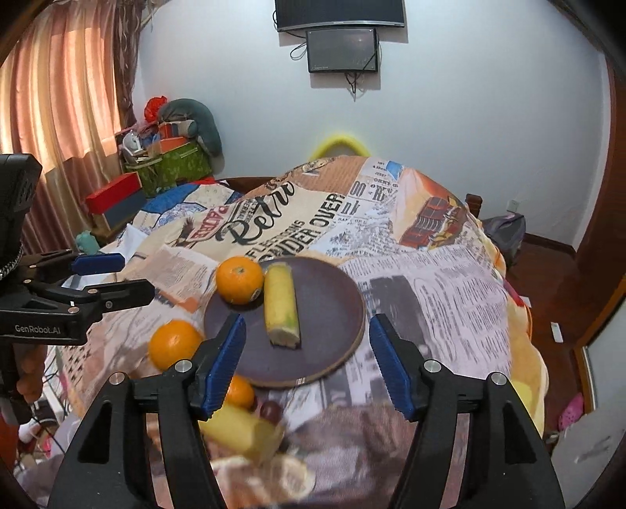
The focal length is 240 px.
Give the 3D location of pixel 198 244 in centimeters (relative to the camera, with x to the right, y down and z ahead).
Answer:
(-19.7, -2.8, 41.1)

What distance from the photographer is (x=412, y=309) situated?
0.279 meters

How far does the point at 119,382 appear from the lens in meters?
0.058

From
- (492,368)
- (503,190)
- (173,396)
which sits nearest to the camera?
(173,396)

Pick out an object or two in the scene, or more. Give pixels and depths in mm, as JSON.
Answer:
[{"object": "printed cloth", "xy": [430, 282], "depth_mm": 312}]

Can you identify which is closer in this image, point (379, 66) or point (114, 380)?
point (114, 380)

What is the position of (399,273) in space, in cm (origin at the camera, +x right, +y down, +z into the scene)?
(13.4, 2.0, 33.0)

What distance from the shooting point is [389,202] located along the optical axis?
53.5 cm

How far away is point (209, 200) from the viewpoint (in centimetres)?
97.2

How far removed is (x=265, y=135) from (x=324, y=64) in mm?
631

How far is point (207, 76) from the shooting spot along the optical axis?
1252mm

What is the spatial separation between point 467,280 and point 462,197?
1367 mm

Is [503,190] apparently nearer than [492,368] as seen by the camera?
No

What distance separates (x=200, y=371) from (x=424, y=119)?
5.035 feet

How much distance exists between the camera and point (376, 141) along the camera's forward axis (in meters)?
1.303

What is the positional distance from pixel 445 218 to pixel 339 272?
32.9 centimetres

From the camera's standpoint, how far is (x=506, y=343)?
0.230 m

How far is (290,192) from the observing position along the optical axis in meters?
0.586
